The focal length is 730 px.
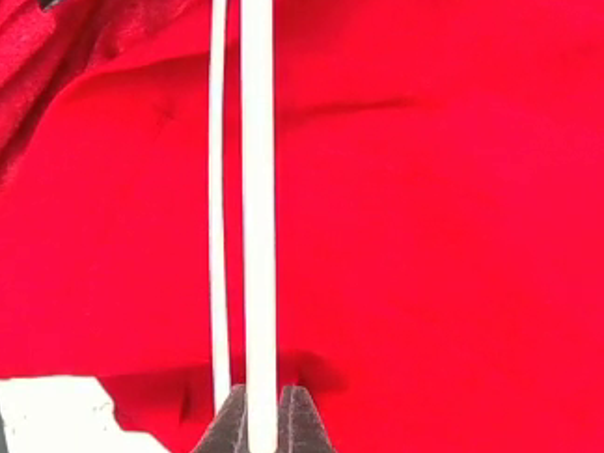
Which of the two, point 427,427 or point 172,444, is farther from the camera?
point 172,444

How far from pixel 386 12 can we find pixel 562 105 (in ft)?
0.253

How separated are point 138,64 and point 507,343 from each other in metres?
0.172

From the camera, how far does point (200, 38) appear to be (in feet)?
0.949

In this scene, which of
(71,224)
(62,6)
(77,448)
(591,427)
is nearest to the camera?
(591,427)

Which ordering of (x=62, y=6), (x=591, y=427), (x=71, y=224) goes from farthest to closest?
(x=62, y=6) → (x=71, y=224) → (x=591, y=427)

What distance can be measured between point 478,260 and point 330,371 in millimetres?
68

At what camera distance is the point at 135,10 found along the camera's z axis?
1.019 feet

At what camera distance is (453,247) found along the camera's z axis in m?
0.271

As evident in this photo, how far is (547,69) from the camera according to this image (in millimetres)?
294

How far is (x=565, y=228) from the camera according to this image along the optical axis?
270 mm

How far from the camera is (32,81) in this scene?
0.300 m

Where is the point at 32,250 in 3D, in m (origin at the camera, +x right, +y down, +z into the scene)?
(-0.096, 0.009, 0.262)

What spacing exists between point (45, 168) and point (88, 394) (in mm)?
110

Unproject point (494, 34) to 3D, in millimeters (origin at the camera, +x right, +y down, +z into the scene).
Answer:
(75, -74, 294)

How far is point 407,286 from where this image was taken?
0.884ft

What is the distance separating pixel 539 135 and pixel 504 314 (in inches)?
2.84

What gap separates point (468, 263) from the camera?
10.57 inches

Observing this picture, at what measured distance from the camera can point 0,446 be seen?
326 millimetres

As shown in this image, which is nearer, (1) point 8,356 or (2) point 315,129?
(1) point 8,356

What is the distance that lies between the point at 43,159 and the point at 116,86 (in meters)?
0.039

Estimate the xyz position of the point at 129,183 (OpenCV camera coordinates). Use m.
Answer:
(-0.064, -0.015, 0.274)

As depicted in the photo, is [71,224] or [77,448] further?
[77,448]
